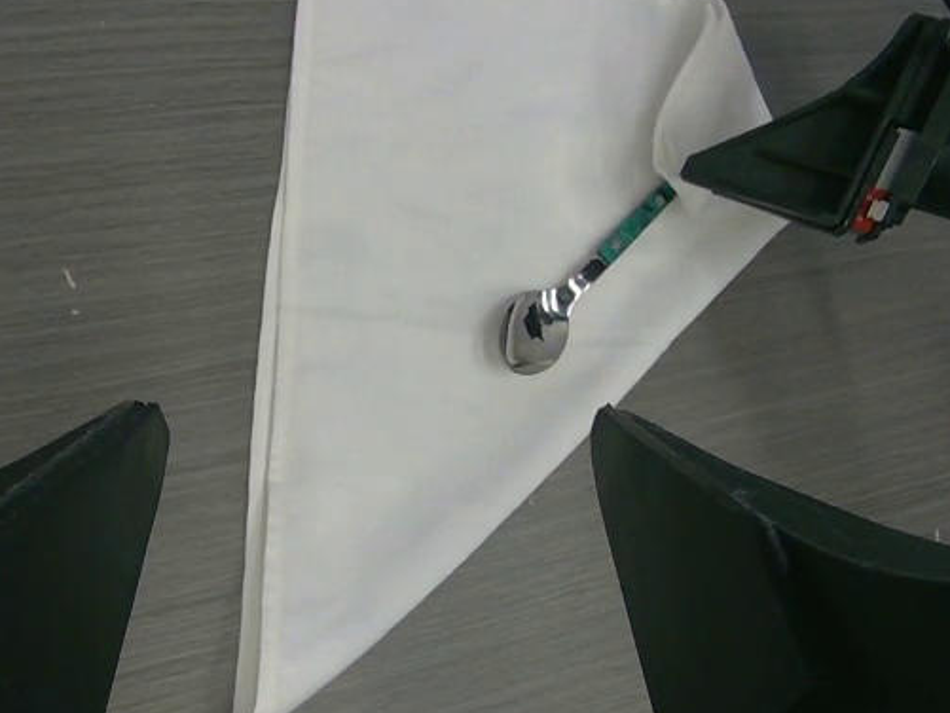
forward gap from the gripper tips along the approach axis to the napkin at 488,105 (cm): 31.5
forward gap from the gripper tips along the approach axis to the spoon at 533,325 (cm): 19.2
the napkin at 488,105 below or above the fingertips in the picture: above
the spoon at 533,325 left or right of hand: right
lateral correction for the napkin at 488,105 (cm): right by 6.4
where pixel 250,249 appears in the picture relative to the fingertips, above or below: above
